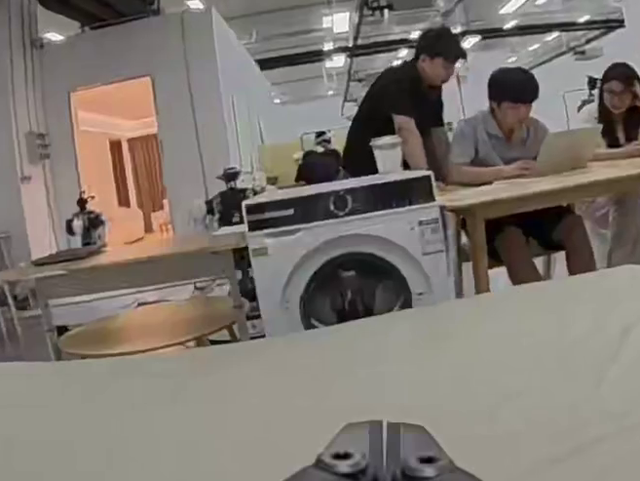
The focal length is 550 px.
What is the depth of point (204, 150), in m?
6.449
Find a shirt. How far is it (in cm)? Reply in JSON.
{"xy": [396, 93], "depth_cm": 242.1}
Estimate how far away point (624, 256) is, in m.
2.409
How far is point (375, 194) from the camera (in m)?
1.661
